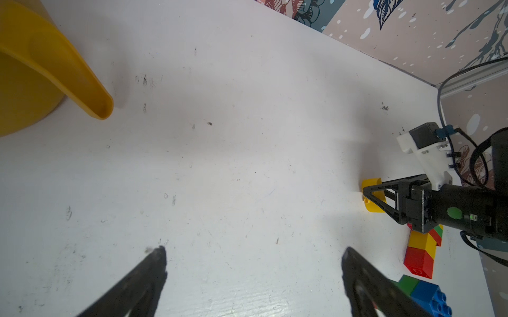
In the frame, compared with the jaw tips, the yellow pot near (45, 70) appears higher.
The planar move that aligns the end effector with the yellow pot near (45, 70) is 5.3 inches left and 3.2 inches up.
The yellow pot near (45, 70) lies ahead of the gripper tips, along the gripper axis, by 2.5 inches.
